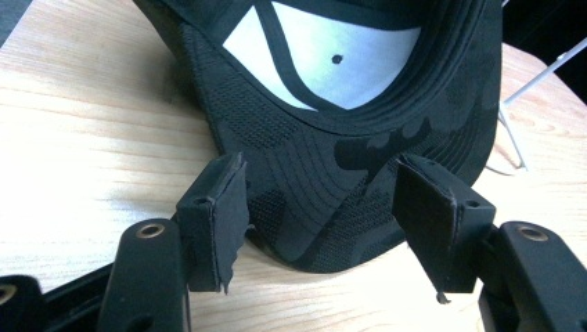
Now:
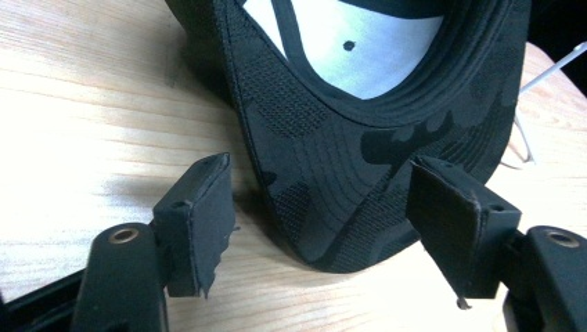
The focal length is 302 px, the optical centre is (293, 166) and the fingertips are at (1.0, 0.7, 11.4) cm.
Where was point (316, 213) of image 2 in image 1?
[292, 217]
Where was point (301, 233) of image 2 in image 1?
[278, 235]
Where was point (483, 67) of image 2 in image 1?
[459, 73]
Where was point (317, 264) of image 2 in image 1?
[297, 264]
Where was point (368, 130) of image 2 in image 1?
[342, 139]
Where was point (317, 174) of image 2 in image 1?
[291, 181]
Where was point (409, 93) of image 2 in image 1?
[387, 102]
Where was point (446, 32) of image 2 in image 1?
[423, 42]
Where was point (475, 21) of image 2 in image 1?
[449, 31]
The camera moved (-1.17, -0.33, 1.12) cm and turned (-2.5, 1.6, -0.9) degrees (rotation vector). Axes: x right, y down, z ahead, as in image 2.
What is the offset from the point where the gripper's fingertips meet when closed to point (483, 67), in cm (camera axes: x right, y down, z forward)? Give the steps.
Same point in image 1: (459, 73)
Lens distortion: small
With the camera's turn undone = (459, 73) rotated by (2.5, -1.6, 0.9) degrees = (452, 62)
Parallax in x = 452 - 483 = -31 px
Pixels from centre = 452 - 293 = 159 px
Depth = (focal length * move right - pixels from centre * move ahead) / parallax = (302 * (-1.17) - 159 * 1.12) / (-31) = (-353.34 - 178.08) / (-31) = -531.42 / (-31) = 17.1 cm
Right of the camera ~ 10.9 cm
Down from the camera ~ -5.7 cm
From the fingertips = (right, down, depth) - fingertips = (10.9, -5.7, 17.1) - (1.0, 0.7, 11.4) = (9.9, -6.4, 5.7) cm
Between the fingers? no
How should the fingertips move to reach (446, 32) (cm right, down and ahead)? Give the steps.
Same point in image 1: (423, 42)
Lens distortion: small
With the camera's turn undone = (423, 42) rotated by (2.5, -1.6, 0.9) degrees = (418, 30)
Parallax in x = 418 - 446 = -28 px
Pixels from centre = 418 - 293 = 125 px
Depth = (focal length * move right - pixels from centre * move ahead) / parallax = (302 * (-1.17) - 125 * 1.12) / (-28) = (-353.34 - 140) / (-28) = -493.34 / (-28) = 17.6 cm
Right of the camera = (x - centre x) * depth / focal length = (446 - 293) * 17.6 / 302 = 8.9 cm
Down from the camera = (y - centre y) * depth / focal length = (32 - 166) * 17.6 / 302 = -7.8 cm
From the fingertips = (right, down, depth) - fingertips = (8.9, -7.8, 17.6) - (1.0, 0.7, 11.4) = (7.9, -8.5, 6.2) cm
Between the fingers? no
